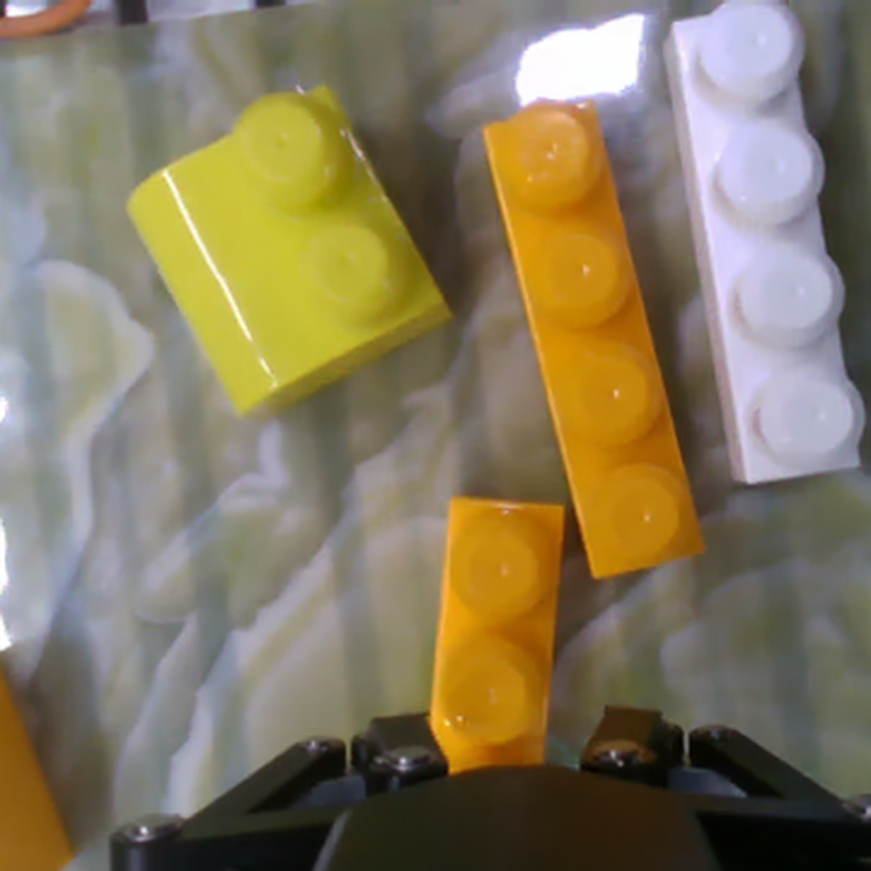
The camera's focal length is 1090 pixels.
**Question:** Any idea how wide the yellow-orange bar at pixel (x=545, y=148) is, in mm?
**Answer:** About 30 millimeters across.

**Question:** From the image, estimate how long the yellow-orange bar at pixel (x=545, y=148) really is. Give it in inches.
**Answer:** Estimated 4.8 inches.

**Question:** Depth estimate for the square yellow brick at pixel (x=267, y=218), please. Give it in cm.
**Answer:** The square yellow brick at pixel (x=267, y=218) sits about 27.4 centimeters away.

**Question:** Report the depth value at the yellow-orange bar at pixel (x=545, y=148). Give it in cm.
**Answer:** 27.8 centimeters from the camera.

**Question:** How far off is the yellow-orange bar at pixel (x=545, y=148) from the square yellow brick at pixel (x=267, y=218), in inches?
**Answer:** approx 2.8 inches

